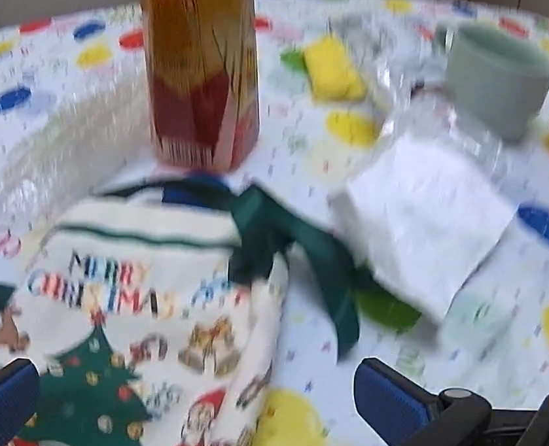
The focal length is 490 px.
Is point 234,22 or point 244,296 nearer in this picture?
point 244,296

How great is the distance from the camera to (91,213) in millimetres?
246

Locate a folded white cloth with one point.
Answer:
[425, 222]

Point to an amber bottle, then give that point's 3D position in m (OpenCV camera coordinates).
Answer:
(199, 33), at (-0.039, -0.106, 0.257)

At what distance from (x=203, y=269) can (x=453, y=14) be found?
56.7cm

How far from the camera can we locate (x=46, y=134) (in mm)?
310

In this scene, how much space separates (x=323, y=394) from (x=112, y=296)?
0.355 ft

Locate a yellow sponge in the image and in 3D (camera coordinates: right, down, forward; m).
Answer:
(330, 68), at (0.052, -0.134, 0.412)

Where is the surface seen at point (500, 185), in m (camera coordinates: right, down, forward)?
(0.170, -0.029, 0.339)

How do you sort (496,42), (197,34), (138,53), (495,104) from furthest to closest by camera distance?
(138,53)
(496,42)
(495,104)
(197,34)

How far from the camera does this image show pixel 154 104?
0.987 ft

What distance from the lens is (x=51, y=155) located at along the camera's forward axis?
302 millimetres

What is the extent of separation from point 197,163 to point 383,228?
143 millimetres

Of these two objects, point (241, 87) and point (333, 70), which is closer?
point (241, 87)

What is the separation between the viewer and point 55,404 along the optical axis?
0.17 meters

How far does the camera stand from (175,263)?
23.1 centimetres

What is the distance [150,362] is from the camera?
0.20 metres

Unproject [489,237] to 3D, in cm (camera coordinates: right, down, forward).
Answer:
(12.8, 0.7, 27.1)

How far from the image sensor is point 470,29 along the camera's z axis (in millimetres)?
376

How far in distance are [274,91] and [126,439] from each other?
1.024ft
